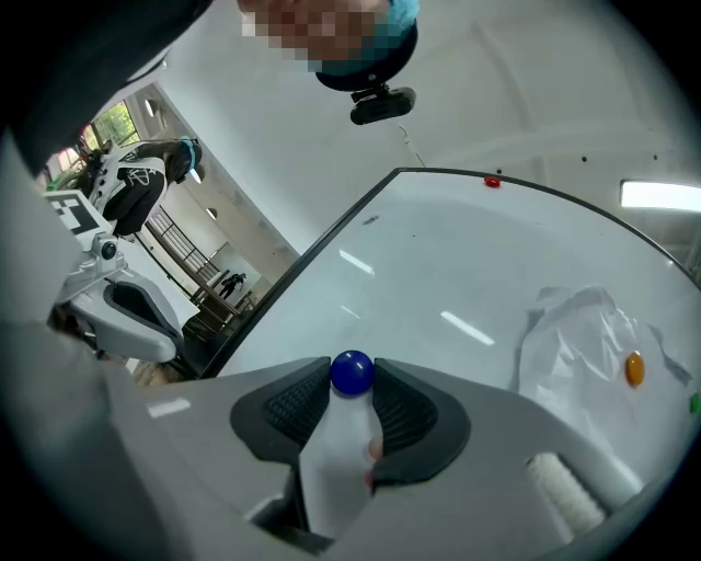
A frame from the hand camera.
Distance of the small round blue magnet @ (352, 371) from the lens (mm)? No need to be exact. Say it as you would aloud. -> One hundred four millimetres
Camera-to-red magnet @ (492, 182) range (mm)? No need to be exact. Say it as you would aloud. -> Two hundred six millimetres
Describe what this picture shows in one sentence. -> A fisheye view from a gripper shows its dark ribbed jaws holding a round blue object in front of a glossy white board with a few small colourful objects and a crumpled white sheet on it, with a room visible to the left.
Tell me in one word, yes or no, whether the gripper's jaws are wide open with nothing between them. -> No
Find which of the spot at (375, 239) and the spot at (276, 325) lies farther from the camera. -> The spot at (375, 239)
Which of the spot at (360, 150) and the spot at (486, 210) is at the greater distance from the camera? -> The spot at (360, 150)
